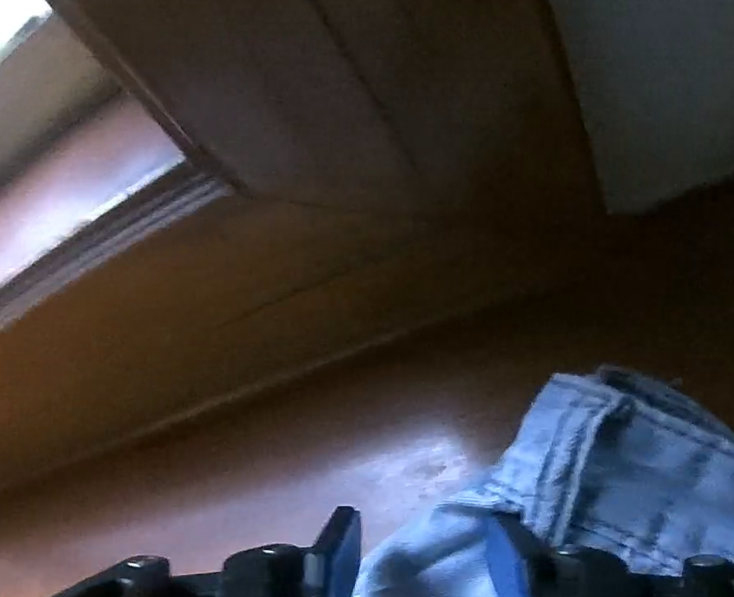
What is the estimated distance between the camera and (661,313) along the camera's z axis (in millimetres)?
150

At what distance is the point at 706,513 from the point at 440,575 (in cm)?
6.4

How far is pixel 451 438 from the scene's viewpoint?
15.8 cm

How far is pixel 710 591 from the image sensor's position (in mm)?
74

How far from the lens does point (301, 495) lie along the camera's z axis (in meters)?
0.169

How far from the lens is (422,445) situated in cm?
16.1

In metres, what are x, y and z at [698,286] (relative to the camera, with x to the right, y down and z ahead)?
(0.089, -0.006, 0.149)

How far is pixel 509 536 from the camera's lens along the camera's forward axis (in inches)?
4.28

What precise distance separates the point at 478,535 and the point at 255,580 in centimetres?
6.5

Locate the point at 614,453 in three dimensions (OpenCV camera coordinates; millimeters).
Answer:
(56, 34, 129)

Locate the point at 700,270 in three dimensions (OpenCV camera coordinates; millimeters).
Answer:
(91, -10, 152)

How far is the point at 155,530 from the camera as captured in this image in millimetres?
187

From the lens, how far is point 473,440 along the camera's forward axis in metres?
0.155

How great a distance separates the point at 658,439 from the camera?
125 millimetres
